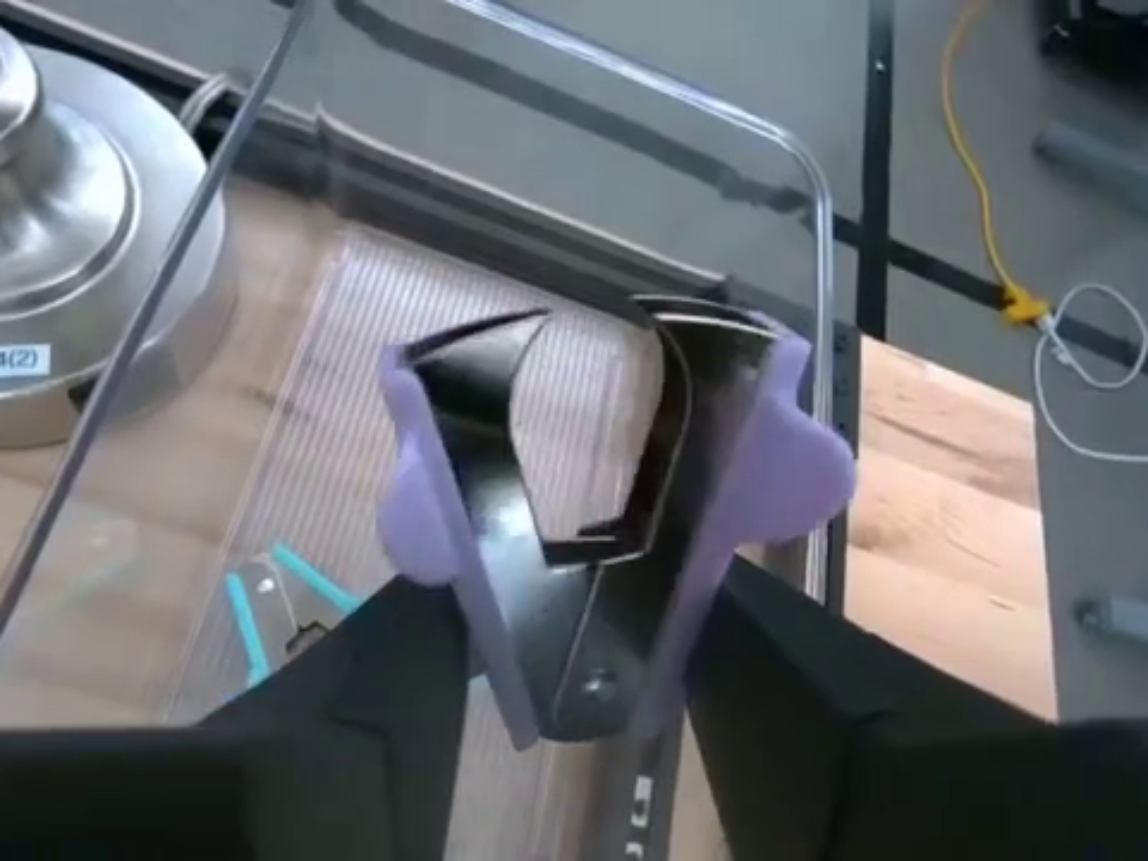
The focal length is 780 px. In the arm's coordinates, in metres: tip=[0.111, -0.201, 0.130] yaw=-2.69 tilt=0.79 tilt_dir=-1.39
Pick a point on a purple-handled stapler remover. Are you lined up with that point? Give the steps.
Purple-handled stapler remover: pixel (493, 498)
Spot straight below the gripper: (577, 566)
Gap right in the picture ~ -0.019 m
Gap up in the picture ~ -0.001 m
Picture right, in the arm's axes = (cos(yaw), sin(yaw)) = (cos(-2.69), sin(-2.69)) = (-0.900, -0.436)
Picture up, in the arm's axes = (-sin(yaw), cos(yaw)) = (0.436, -0.900)
Move = gap right * picture right + gap up * picture up = -0.019 * (-0.900, -0.436) + (-0.001) * (0.436, -0.900) = (0.017, 0.009) m
New position = tip + move = (0.111, -0.201) + (0.017, 0.009) = (0.128, -0.192) m
Length of the move = sqrt(0.017**2 + 0.009**2) = 0.019 m
Lined up (within 0.02 m)? 0.019 < 0.02, so yes
